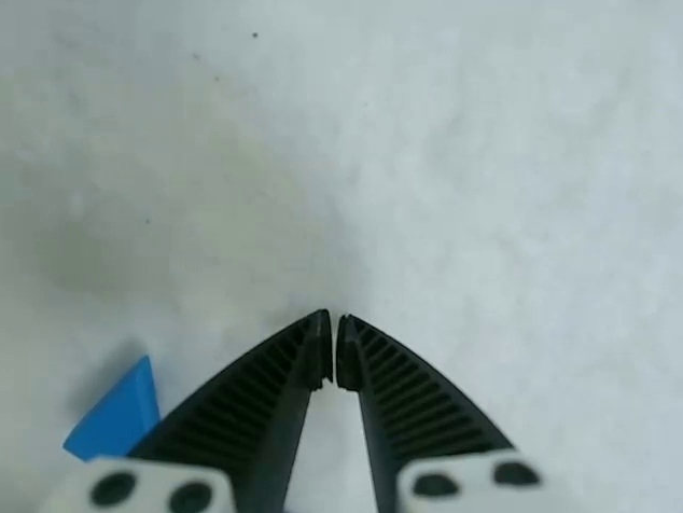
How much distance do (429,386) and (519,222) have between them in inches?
1.79

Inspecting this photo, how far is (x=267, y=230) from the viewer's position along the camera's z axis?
0.385 feet

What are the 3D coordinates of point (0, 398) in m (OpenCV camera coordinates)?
(-0.096, 0.040, 0.139)

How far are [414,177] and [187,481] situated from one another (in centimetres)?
7.6

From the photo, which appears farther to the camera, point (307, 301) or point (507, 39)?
point (307, 301)

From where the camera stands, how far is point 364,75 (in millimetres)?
104

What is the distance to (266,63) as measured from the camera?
0.104 metres

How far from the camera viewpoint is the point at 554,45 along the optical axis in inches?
3.95

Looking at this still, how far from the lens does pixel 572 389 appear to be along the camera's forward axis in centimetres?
12.9

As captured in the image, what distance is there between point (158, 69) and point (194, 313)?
0.059 meters

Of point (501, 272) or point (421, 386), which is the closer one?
point (421, 386)

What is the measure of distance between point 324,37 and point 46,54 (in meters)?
0.060

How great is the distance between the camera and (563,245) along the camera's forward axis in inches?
4.53

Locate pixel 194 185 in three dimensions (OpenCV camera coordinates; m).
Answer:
(-0.034, -0.017, 0.115)

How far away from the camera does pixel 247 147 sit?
0.363 ft

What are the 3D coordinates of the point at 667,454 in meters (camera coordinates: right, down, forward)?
(0.092, 0.056, 0.134)

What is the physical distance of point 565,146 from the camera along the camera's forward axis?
0.107m

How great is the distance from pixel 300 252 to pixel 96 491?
0.065 m

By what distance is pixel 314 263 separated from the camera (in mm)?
120

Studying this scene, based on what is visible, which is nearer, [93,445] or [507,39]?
[507,39]

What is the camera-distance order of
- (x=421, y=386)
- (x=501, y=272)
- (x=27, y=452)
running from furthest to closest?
(x=27, y=452)
(x=501, y=272)
(x=421, y=386)

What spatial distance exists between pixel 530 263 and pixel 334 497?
0.090 metres

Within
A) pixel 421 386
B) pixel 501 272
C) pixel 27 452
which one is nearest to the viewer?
pixel 421 386
